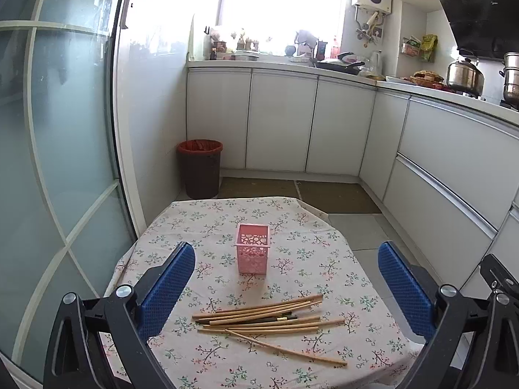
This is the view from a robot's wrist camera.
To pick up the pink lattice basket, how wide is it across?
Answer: My estimate is 0.069 m.
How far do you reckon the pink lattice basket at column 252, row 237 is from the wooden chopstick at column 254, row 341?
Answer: That's roughly 0.245 m.
